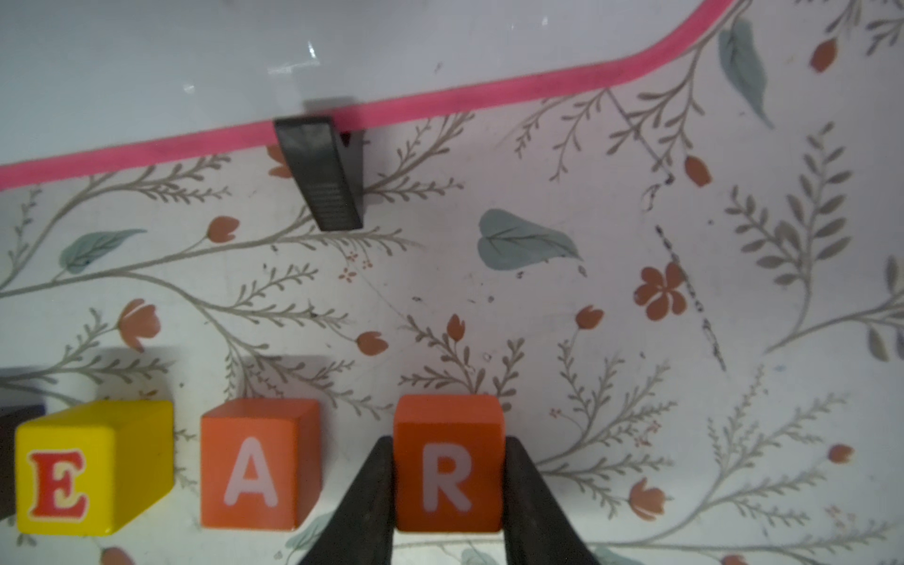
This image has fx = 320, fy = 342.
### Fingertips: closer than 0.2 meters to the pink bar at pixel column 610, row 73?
Yes.

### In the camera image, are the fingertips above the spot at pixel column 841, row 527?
Yes.

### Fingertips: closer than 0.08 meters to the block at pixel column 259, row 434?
Yes.

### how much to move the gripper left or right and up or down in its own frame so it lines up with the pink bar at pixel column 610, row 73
0.042 meters to the right, 0.095 meters up.

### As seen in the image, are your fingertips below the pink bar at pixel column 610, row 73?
Yes.

